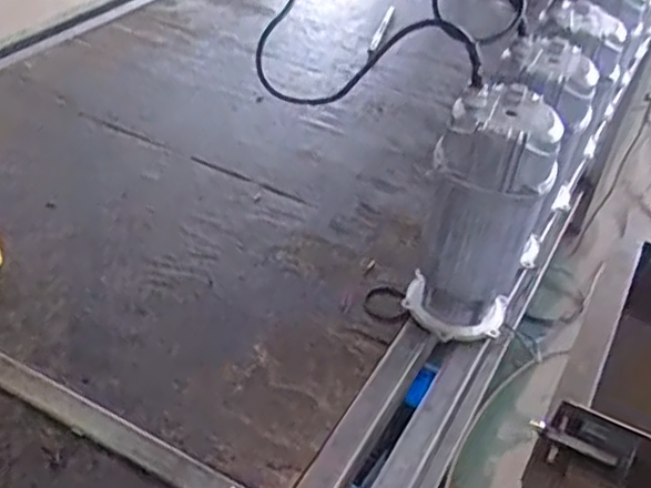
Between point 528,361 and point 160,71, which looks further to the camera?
point 528,361

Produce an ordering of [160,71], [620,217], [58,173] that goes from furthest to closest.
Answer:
[620,217]
[160,71]
[58,173]

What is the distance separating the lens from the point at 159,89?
4.815ft

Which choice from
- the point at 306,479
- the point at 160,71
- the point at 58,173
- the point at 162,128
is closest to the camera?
the point at 306,479

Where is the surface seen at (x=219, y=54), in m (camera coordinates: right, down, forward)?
(-0.227, -0.402, 1.601)

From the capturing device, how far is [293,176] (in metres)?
1.244

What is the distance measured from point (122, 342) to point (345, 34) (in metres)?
1.035

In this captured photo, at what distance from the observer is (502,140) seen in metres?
0.778

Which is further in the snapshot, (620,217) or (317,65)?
(620,217)

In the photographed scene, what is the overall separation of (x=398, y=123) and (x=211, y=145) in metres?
0.351

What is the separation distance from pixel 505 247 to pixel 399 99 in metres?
0.653

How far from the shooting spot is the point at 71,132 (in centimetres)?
130.3

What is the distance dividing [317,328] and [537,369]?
1.204 metres

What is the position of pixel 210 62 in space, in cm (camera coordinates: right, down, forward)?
(-24.0, -37.7, 156.3)

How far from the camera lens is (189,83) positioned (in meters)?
1.493

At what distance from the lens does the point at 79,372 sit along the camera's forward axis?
0.880 m

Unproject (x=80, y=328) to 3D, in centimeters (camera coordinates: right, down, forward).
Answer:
(-30.7, 10.6, 94.1)

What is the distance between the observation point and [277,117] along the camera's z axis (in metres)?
1.379

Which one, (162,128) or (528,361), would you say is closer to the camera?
(162,128)

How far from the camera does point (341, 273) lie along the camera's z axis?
105.2cm

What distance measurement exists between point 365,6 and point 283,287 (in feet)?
3.412

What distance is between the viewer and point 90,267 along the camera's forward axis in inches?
40.73

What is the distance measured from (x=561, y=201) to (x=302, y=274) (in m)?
0.492
